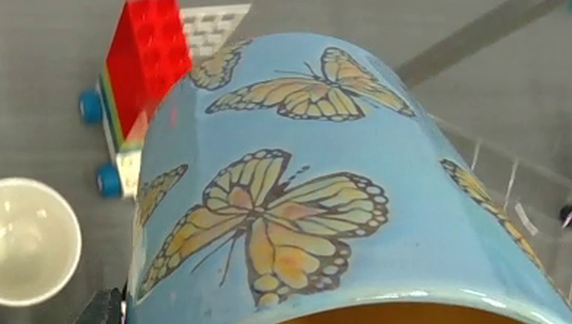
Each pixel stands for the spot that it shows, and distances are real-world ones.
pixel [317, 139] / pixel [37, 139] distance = 42.7 cm
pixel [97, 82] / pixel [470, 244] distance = 44.2 cm
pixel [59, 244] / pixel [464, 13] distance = 49.3 cm
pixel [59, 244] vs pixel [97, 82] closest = Pixel [59, 244]
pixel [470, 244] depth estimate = 10.1 cm
